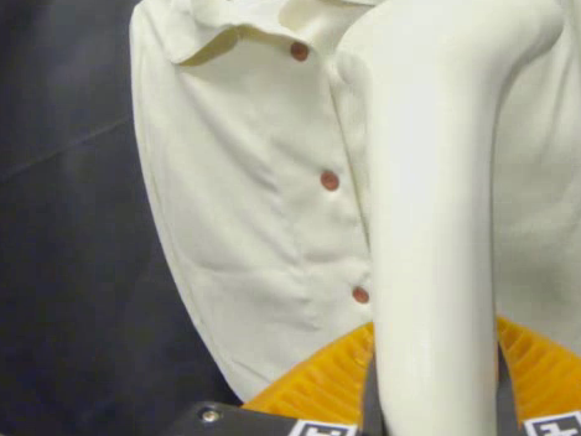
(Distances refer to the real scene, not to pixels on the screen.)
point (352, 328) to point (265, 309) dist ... 80 millimeters
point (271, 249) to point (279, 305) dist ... 60 millimeters
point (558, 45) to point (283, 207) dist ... 229 millimeters
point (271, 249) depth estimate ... 323 millimeters
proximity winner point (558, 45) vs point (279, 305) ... point (558, 45)
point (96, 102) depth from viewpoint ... 510 millimeters
